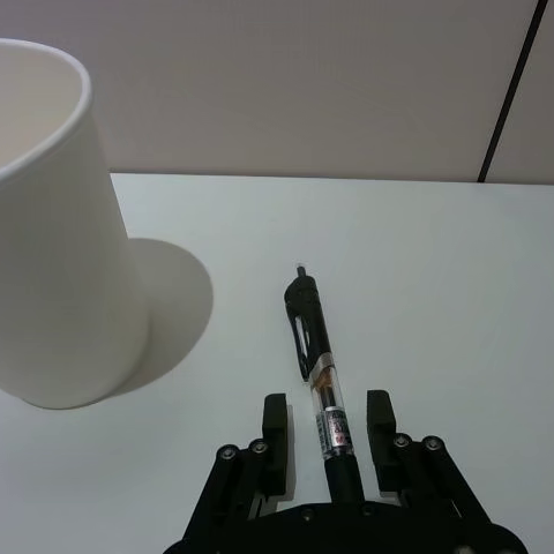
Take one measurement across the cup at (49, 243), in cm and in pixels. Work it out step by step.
Physical span ≈ 13.2 cm
Opposite edges: (49, 47), (49, 406)
Span in the image = 406 - 47 = 359 px
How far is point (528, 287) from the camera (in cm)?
23.1
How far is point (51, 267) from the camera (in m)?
0.131
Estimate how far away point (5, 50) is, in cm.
14.0
